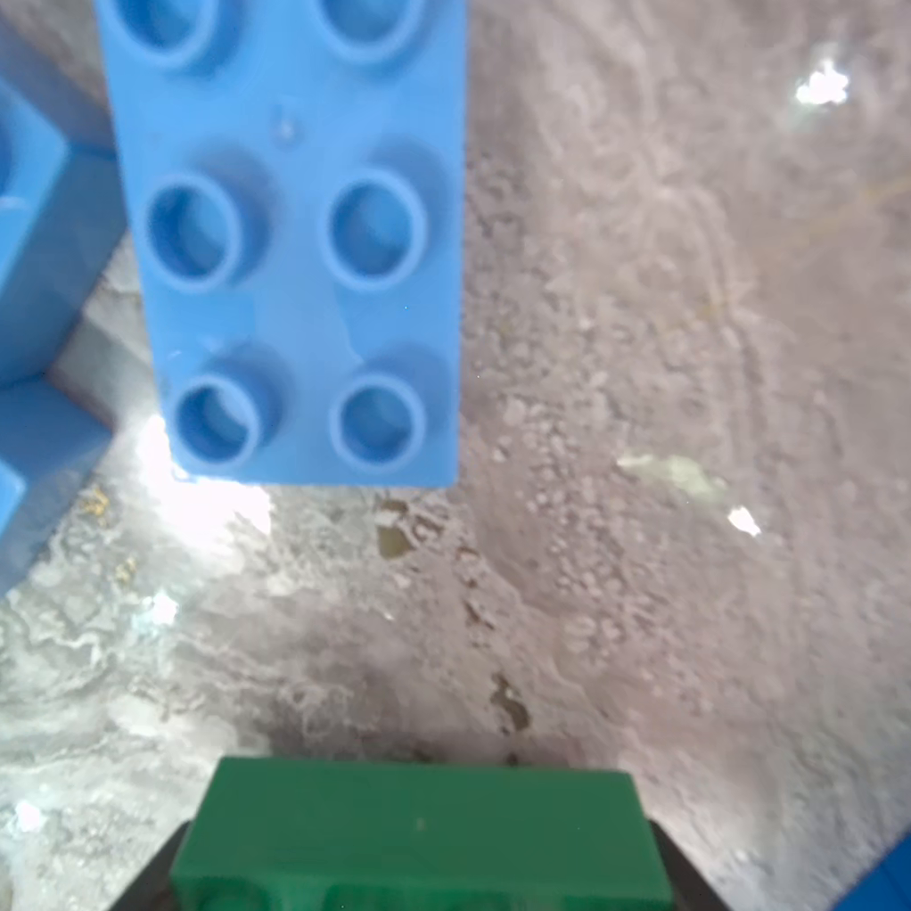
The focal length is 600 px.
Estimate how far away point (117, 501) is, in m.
0.089
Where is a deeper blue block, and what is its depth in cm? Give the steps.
Location: (288, 103)
Opposite edges: (135, 238), (460, 238)
Span in the image = 460 − 135 = 325 px
True span ≈ 2.9 cm
Distance = focal length × true span ÷ span in the image = 600 × 2.9 ÷ 325 = 5.4 cm
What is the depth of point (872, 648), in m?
0.091
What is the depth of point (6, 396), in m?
0.074
